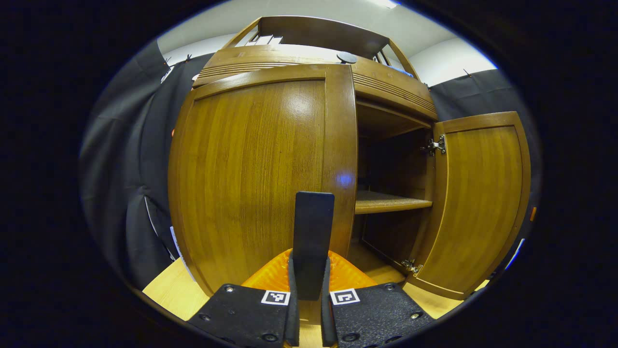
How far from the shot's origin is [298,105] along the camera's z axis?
0.149m

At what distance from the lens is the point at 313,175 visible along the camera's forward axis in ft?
0.485

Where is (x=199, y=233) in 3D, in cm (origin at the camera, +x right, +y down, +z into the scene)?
(-15.7, 9.2, 16.9)

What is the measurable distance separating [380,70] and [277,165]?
34.4 cm

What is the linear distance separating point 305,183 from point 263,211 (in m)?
0.058

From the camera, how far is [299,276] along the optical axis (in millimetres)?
104

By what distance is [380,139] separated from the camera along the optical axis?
521 millimetres

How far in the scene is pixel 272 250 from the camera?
15.9 cm

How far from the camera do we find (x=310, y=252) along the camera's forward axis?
4.20 inches

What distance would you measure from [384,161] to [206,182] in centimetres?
52.9

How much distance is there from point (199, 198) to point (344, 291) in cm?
19.9

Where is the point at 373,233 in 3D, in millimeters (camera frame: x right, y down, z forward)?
(266, 258, 549)

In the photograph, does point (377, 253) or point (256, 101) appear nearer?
point (256, 101)

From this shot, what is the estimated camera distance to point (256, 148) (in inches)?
6.20

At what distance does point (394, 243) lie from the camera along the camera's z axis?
405 millimetres

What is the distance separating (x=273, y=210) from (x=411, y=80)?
1.519ft

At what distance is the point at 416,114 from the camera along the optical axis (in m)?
0.262

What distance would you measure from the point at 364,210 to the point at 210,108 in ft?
1.030

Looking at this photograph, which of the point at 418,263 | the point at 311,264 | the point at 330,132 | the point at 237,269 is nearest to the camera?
the point at 311,264

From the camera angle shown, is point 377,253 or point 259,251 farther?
point 377,253

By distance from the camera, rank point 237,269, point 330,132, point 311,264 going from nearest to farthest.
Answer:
point 311,264 → point 330,132 → point 237,269

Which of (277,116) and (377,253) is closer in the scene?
(277,116)

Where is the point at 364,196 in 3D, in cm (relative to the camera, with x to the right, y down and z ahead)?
(15.5, 6.2, 40.1)
